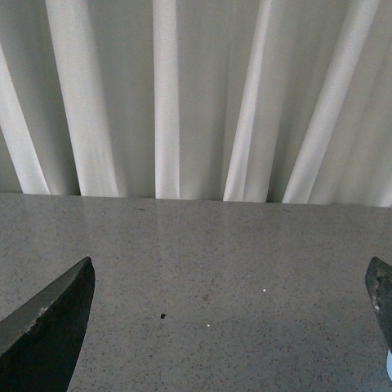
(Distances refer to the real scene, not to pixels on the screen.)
A straight line from the spot at (41, 19) to the spot at (260, 248) would be 50.1 centimetres long.
The estimated distance from the spot at (180, 172) to the spot at (270, 373) is 37.4 centimetres.
From the camera's viewpoint, the closer of the spot at (41, 19) and the spot at (373, 359) is the spot at (373, 359).
The depth of the spot at (180, 172) is 61.8 centimetres.
